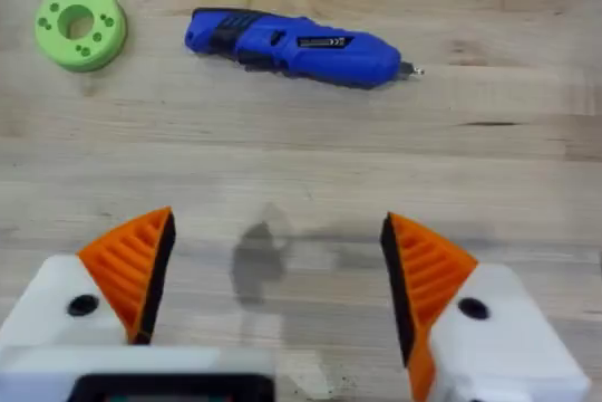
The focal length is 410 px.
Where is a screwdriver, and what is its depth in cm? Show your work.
Position in the image: (292, 48)
Opposite edges: (187, 28), (412, 67)
Span in the image = √((412 - 187)² + (67 - 28)²) = 228 px
Real span ≈ 22.2 cm
Distance = focal length · real span / span in the image = 410 · 22.2 / 228 = 39.9 cm
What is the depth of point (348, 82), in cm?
39.0
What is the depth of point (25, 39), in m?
0.435
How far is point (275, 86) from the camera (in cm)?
41.2
